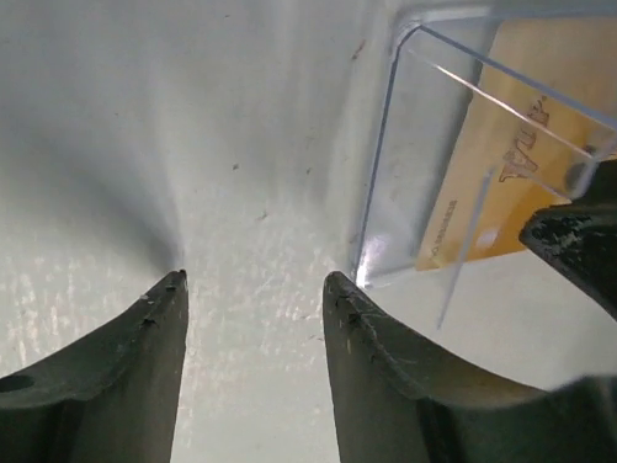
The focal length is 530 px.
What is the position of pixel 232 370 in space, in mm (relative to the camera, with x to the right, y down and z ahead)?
(-27, 49, 188)

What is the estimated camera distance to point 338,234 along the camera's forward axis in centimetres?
16.9

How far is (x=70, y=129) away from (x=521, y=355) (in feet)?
0.817

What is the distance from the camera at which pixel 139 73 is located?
111 mm

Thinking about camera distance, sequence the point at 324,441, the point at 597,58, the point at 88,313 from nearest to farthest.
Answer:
the point at 88,313 < the point at 597,58 < the point at 324,441

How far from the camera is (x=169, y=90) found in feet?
0.381

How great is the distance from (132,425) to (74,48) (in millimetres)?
73

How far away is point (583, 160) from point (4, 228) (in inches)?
7.23

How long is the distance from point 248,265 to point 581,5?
12.1 centimetres

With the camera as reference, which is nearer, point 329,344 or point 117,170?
point 117,170

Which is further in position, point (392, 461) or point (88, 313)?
point (88, 313)

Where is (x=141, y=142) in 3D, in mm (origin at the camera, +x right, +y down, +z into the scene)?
(-39, -21, 121)

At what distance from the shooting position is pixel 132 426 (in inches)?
3.34

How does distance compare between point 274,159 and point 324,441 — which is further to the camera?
point 324,441

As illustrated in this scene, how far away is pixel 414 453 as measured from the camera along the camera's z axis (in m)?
0.068

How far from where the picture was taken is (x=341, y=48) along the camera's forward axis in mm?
129

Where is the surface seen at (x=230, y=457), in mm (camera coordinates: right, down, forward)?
(-33, 95, 224)

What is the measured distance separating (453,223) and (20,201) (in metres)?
0.138

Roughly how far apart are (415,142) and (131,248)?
8.7cm

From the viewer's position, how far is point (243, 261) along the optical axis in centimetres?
15.8

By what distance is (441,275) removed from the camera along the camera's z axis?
0.207 metres

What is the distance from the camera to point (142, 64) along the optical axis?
0.110 metres

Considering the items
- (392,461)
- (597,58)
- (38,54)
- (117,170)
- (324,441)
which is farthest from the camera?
(324,441)
